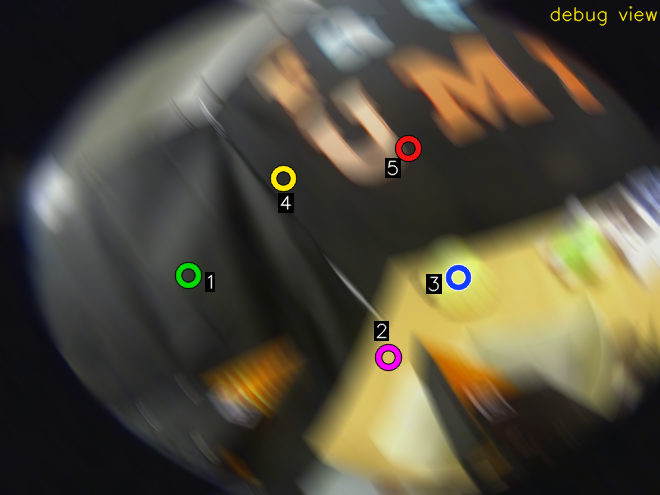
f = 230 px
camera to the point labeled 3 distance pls 17.9 inches.
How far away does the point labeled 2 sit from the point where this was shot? 19.8 inches.
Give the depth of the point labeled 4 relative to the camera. 37.6 inches.
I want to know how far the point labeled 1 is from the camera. 26.5 inches.
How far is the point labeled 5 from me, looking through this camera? 24.2 inches.
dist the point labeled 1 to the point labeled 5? 34.3 inches.
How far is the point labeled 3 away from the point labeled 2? 11.6 inches.
